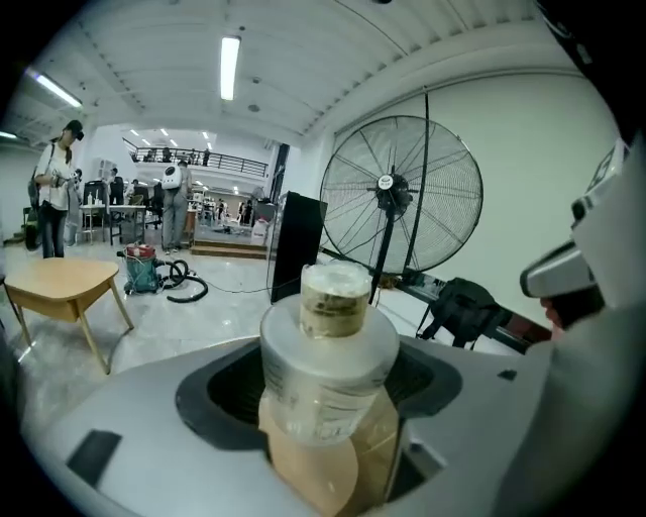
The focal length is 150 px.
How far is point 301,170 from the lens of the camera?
10.147 feet

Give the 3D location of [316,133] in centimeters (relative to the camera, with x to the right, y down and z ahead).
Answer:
(-11.2, -252.8, 257.2)

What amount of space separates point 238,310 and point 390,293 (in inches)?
55.04

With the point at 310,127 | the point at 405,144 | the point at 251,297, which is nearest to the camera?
the point at 405,144

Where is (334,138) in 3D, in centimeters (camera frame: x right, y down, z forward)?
(23.3, -220.6, 237.2)

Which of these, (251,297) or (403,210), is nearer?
(403,210)

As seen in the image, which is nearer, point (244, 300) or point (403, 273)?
point (403, 273)

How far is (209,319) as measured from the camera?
1.000 m

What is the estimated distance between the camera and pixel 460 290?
759mm

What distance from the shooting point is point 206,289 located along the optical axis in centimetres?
134.5

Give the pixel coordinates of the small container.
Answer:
(328, 348)

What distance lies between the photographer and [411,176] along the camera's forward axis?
60.7 centimetres

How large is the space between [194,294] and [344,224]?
154.2 centimetres

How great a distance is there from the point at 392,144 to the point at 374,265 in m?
0.606

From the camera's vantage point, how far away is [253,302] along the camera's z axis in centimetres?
141.0

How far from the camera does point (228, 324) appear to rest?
101.9 cm

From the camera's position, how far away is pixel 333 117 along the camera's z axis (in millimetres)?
2004

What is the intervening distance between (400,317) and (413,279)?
1.407 ft
